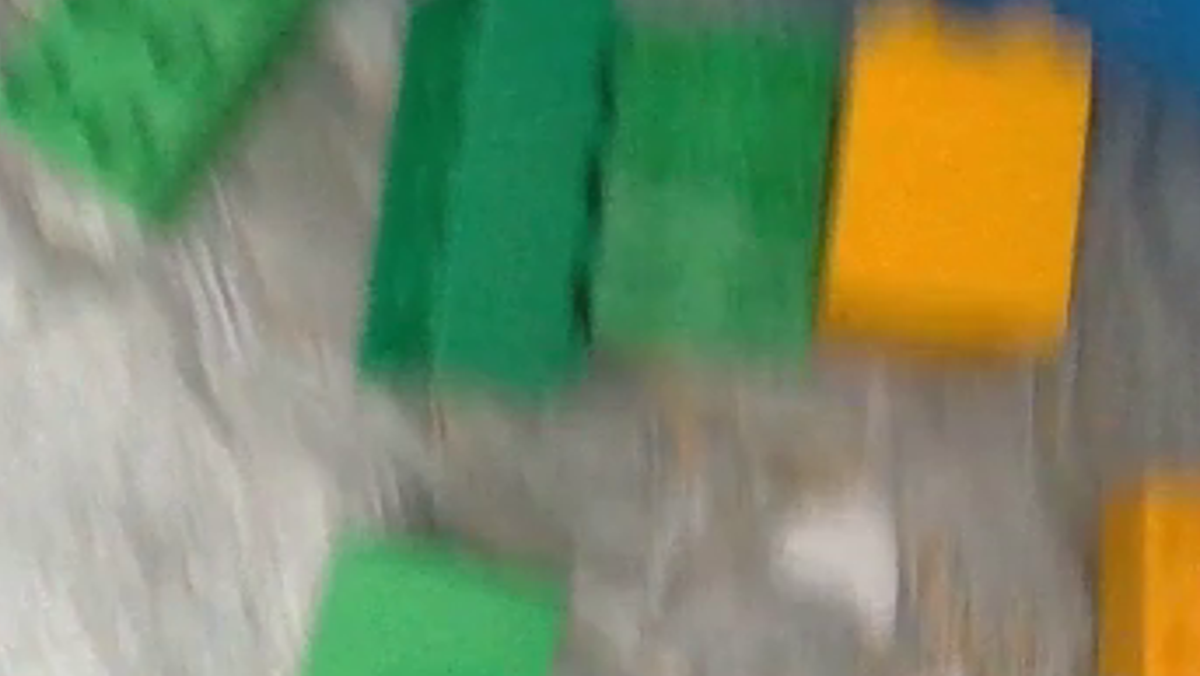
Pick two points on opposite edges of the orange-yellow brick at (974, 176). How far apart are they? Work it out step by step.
Physical size ≈ 3.2 cm
Endpoints: (839, 162), (1079, 188)
Size in the image = sqrt((1079 - 839)^2 + (188 - 162)^2) = 241 px
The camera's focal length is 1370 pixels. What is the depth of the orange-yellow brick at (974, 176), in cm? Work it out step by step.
Depth = focal length * physical size / size in the image = 1370 * 3.2 / 241 = 18.2 cm
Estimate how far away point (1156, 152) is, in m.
0.213
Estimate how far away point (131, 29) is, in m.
0.204
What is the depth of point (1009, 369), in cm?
21.0
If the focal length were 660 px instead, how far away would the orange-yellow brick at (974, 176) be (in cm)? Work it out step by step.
Depth = focal length * physical size / size in the image = 660 * 3.2 / 241 = 8.8 cm
